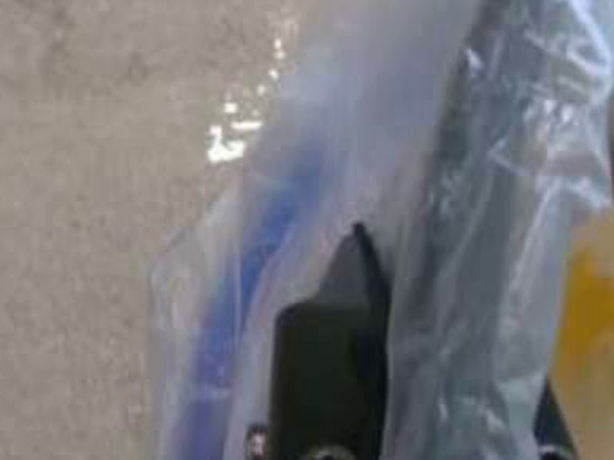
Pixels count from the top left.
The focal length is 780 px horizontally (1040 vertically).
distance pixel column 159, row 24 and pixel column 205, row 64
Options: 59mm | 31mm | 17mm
31mm
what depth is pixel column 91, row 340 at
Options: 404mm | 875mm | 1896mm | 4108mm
404mm
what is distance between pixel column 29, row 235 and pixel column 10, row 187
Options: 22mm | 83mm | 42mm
22mm
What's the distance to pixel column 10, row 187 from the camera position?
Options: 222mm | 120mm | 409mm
409mm
